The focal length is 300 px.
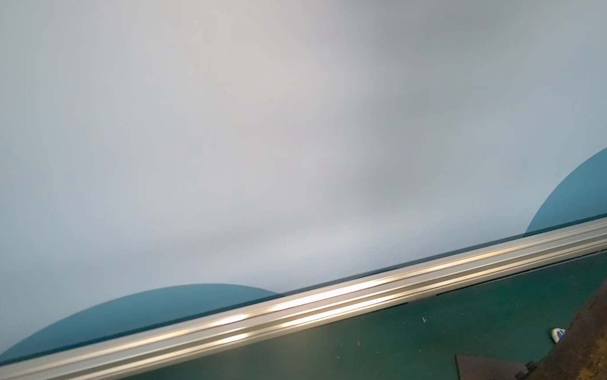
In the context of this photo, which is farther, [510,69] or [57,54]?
[510,69]

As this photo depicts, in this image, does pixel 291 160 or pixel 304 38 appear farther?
pixel 291 160

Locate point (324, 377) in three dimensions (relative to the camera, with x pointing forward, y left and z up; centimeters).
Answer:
(34.2, -2.6, -21.7)

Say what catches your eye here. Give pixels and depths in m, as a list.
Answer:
- aluminium rail (305, 308): 0.342 m

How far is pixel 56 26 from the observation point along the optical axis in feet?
0.763

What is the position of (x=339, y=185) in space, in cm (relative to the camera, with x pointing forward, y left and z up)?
(34.2, -4.2, 0.2)

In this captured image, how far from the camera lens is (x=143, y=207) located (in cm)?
29.9

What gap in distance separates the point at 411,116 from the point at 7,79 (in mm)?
344

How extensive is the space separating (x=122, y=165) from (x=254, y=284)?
0.627 ft

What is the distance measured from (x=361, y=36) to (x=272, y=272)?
0.258 m

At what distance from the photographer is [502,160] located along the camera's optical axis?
0.379m

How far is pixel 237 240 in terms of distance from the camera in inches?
13.41

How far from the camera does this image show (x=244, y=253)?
0.350 metres

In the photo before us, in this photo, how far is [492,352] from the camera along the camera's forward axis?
35.2cm

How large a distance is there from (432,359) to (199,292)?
11.98 inches

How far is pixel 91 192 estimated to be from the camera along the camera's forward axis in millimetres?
282

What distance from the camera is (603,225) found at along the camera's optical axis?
42.4cm

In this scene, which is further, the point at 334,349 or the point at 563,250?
the point at 563,250
